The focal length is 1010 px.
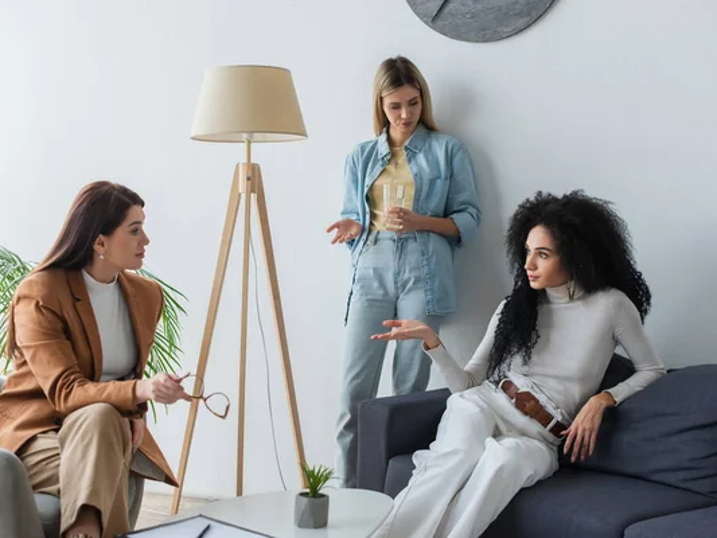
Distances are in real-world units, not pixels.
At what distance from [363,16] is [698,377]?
6.20 feet

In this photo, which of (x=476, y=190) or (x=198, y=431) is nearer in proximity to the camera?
(x=476, y=190)

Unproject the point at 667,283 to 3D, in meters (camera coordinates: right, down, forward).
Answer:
(0.98, 0.04, 3.20)

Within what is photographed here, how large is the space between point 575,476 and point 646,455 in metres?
0.20

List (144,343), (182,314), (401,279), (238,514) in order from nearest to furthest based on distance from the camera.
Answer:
(238,514) → (144,343) → (401,279) → (182,314)

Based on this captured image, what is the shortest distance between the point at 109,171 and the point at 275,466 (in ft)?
4.91

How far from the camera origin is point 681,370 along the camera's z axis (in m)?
2.87

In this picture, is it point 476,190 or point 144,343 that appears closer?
point 144,343

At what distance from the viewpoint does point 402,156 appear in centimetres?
357

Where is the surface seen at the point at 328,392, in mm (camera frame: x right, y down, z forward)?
(-118, 490, 4036)

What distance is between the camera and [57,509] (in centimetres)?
245

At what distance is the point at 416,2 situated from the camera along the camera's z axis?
367cm

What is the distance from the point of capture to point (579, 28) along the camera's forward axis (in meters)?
3.33

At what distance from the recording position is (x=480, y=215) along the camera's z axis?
3.60m

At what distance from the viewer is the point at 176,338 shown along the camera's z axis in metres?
4.34

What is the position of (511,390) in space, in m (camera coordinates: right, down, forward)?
(0.45, 0.36, 3.00)

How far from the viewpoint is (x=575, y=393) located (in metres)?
2.94

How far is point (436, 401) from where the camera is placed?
308cm

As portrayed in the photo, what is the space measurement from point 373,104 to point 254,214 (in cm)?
80

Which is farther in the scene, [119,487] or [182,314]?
[182,314]

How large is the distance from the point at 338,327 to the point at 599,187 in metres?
1.21

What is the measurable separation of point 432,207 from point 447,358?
66cm

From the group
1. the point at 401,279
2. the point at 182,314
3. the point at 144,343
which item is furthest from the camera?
the point at 182,314
